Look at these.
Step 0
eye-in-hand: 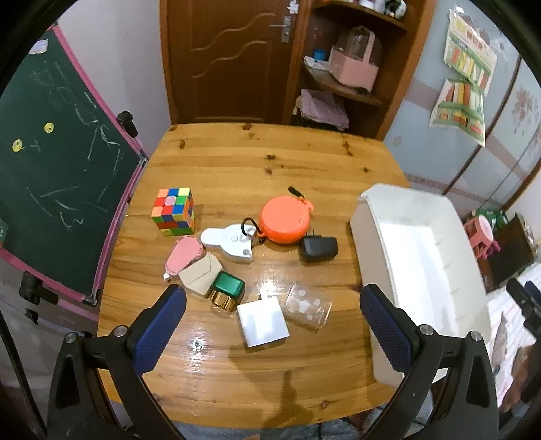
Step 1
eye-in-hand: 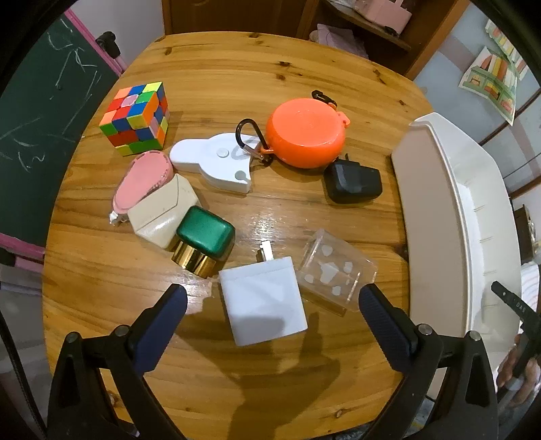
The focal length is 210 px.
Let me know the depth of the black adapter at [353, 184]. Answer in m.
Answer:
0.179 metres
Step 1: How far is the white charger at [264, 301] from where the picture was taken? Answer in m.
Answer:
0.132 metres
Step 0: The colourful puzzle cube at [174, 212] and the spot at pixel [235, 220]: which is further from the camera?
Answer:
the spot at pixel [235, 220]
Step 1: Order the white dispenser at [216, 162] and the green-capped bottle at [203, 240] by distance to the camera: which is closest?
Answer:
the green-capped bottle
